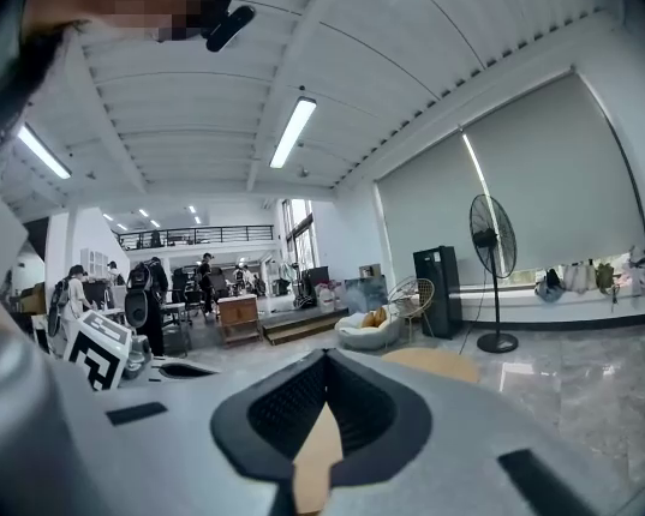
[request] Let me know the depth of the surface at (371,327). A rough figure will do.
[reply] It's roughly 7 ft from the lens.
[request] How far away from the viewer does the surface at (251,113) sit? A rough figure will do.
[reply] I'd estimate 6 ft.
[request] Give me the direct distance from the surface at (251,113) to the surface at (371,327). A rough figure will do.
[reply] Looks like 10 ft.
